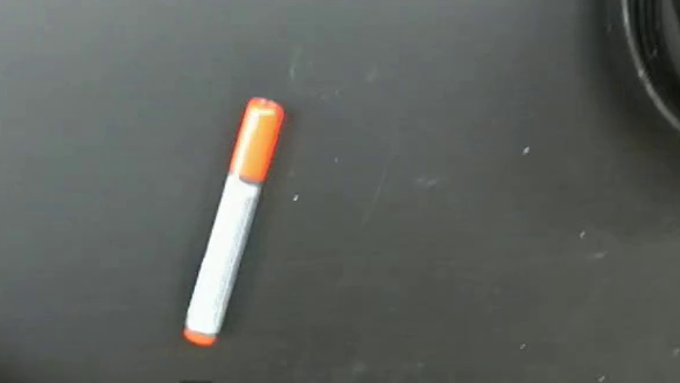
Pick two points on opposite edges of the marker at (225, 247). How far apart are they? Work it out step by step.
Real span ≈ 13.2 cm
Endpoints: (197, 344), (269, 99)
Span in the image = √((269 - 197)² + (344 - 99)²) = 255 px
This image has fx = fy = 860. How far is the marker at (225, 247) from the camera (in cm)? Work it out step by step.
Depth = focal length · real span / span in the image = 860 · 13.2 / 255 = 44.5 cm
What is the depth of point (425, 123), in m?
0.428
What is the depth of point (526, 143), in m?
0.438
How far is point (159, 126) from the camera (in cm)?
41.5
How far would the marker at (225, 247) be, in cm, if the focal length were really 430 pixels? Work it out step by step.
Depth = focal length · real span / span in the image = 430 · 13.2 / 255 = 22.3 cm
